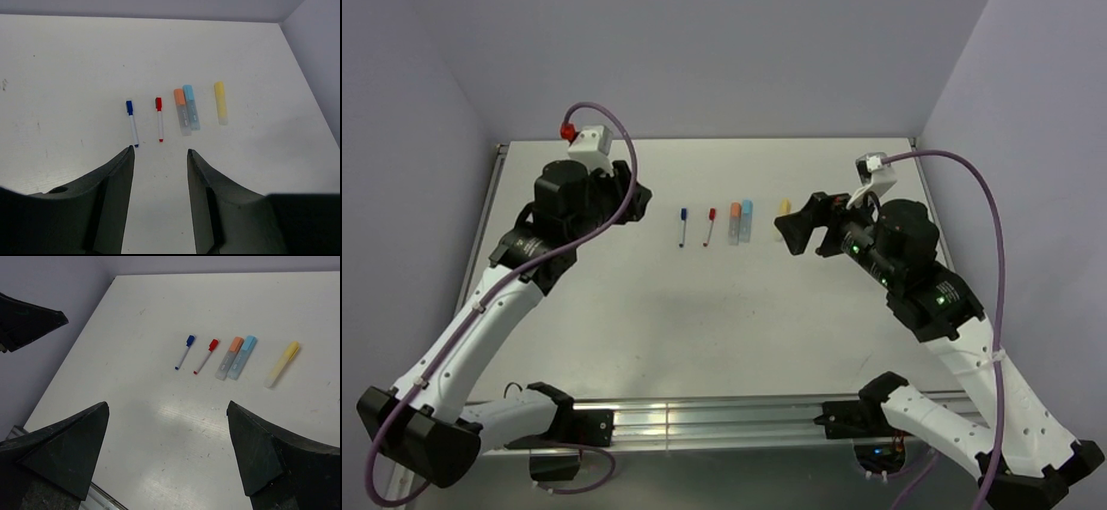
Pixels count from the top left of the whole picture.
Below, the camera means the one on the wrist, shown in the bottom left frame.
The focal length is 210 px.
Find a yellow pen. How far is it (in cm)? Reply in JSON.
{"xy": [282, 363], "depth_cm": 44.4}
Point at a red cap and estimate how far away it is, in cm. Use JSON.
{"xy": [213, 344], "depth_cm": 53.9}
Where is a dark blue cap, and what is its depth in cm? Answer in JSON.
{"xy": [190, 340], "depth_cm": 57.7}
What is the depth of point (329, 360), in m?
0.422
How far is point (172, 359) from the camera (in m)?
0.583
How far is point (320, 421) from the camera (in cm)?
38.7
